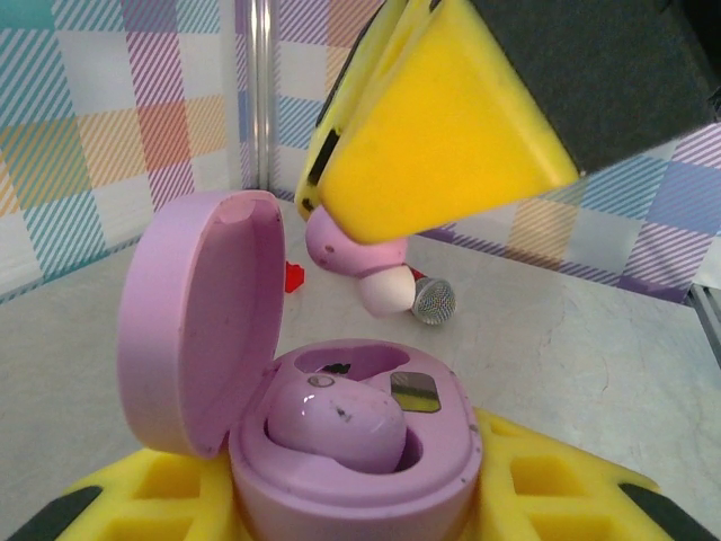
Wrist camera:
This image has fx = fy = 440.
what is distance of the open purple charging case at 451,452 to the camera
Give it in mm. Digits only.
60
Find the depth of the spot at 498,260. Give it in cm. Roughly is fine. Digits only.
65
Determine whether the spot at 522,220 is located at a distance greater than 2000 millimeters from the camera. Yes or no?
no
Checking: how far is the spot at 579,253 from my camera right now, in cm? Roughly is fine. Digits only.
69
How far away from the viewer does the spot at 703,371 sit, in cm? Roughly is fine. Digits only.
46
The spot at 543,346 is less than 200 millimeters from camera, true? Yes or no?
no
